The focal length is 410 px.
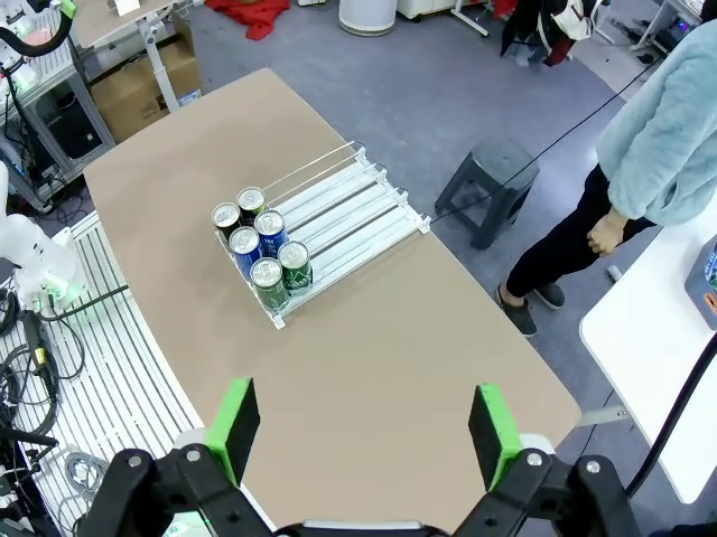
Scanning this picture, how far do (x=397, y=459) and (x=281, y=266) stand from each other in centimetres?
39.2

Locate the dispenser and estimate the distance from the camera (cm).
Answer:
[350, 204], 85.5 cm

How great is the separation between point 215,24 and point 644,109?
9.498 feet

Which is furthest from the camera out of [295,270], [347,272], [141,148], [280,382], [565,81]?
[565,81]

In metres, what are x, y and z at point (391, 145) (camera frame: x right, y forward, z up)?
(0.186, 2.065, 0.702)

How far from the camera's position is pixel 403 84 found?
7.396 feet

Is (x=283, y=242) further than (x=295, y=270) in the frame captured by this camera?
Yes

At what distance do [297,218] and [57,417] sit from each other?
77.2 centimetres

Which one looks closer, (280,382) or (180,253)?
(280,382)

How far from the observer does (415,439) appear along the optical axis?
0.68 m

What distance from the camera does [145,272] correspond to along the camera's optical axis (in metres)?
0.77

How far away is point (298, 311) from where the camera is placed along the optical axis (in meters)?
0.76

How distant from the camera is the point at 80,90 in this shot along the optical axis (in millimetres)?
1402

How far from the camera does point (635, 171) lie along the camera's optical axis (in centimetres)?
71.9

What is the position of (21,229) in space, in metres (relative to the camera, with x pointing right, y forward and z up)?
(-0.753, 0.676, 0.107)

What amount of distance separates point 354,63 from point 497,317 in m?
2.12

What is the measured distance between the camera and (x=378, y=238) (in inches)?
32.49

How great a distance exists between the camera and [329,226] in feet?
2.72
